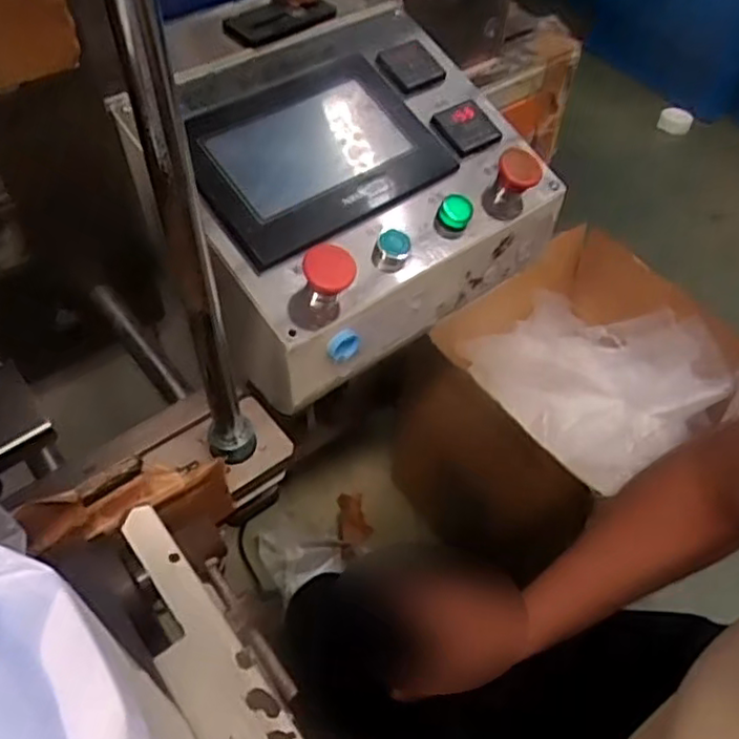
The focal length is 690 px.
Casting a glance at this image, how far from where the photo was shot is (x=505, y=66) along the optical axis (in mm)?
874

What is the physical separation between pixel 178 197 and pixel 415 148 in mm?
318

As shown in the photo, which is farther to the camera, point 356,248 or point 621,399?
point 621,399

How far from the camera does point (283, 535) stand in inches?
49.76

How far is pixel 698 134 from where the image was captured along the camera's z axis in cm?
187.5

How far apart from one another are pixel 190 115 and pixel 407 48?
223 mm

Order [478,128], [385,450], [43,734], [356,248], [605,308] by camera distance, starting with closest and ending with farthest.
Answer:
[43,734], [356,248], [478,128], [605,308], [385,450]

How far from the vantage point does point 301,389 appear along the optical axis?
1.823 feet

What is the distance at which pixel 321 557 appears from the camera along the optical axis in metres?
1.209

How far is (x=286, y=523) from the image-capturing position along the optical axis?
1317 millimetres

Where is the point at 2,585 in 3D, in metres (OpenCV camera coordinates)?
(-0.107, 0.063, 0.206)

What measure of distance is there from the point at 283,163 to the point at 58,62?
1.191 ft

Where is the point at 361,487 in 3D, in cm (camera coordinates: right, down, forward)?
(-1.5, 22.4, 132.2)

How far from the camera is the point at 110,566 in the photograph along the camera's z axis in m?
0.358

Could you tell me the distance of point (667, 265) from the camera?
174.0 cm

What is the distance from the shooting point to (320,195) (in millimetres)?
554

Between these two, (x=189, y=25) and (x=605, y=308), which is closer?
(x=189, y=25)

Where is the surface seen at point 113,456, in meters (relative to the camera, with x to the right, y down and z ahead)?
(-0.198, 0.067, 0.542)

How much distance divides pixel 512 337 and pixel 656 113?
1339mm

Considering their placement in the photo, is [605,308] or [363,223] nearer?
[363,223]

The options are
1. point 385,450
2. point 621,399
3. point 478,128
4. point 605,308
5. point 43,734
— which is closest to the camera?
point 43,734

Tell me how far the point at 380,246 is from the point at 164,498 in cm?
25.3

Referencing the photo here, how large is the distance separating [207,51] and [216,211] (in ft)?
0.719
